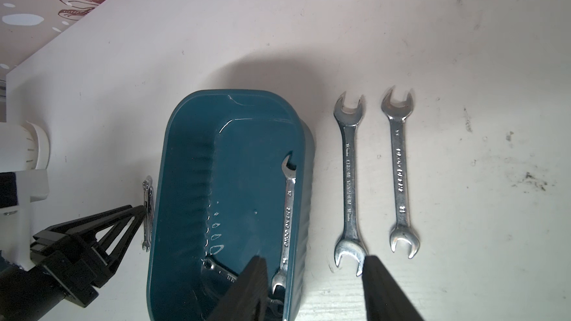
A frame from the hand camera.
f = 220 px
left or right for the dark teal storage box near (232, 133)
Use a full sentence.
From the hand's current position, the dark teal storage box near (232, 133) is to the left.
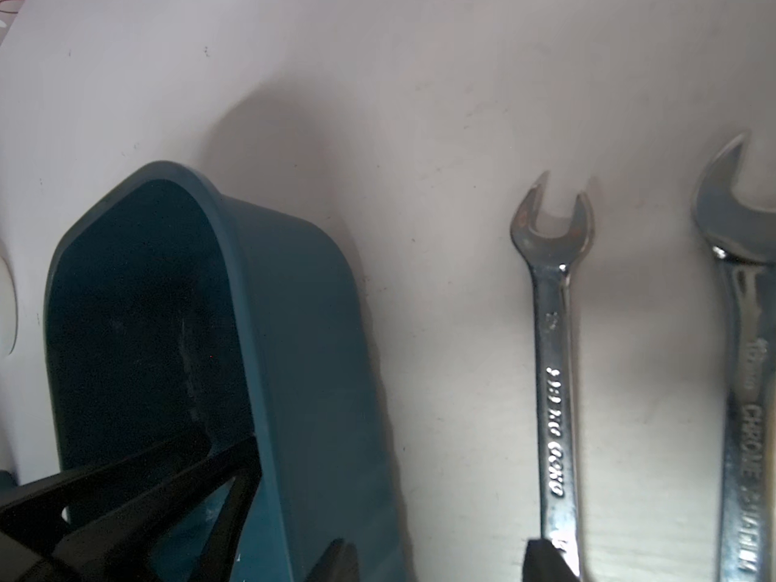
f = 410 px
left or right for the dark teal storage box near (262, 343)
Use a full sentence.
From the hand's current position, the dark teal storage box near (262, 343) is to the left.
